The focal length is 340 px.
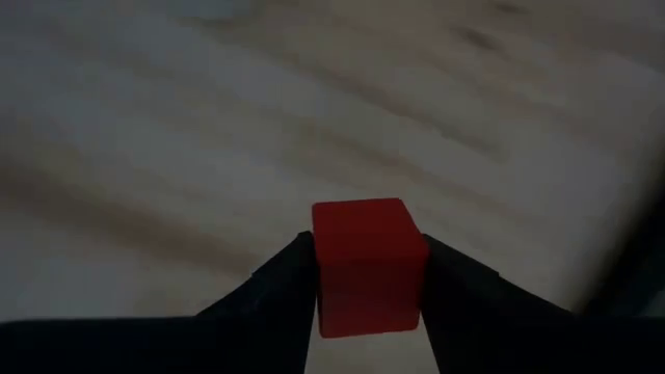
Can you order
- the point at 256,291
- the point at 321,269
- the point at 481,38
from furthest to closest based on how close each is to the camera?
the point at 481,38 > the point at 321,269 > the point at 256,291

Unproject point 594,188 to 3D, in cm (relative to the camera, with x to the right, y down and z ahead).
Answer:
(15.2, 0.0, 19.7)

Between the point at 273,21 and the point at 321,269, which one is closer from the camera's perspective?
the point at 321,269

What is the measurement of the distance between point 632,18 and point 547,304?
0.194 metres

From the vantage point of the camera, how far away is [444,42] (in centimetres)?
18.0

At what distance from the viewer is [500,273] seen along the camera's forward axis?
213mm

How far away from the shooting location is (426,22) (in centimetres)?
17.8

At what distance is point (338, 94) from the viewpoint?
18.8 cm

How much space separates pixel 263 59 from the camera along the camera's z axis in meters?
0.185

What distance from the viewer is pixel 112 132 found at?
7.76 inches

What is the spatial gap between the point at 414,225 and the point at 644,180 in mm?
184

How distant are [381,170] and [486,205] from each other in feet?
0.219

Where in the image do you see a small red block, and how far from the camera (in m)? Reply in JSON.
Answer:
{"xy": [369, 264], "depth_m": 0.089}

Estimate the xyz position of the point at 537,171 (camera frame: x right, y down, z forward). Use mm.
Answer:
(117, -10, 196)

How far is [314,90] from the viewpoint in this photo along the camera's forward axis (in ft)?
0.617

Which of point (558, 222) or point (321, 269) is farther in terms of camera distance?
point (558, 222)

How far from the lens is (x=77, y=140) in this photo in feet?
0.653

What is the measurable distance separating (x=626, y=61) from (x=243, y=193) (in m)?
0.224
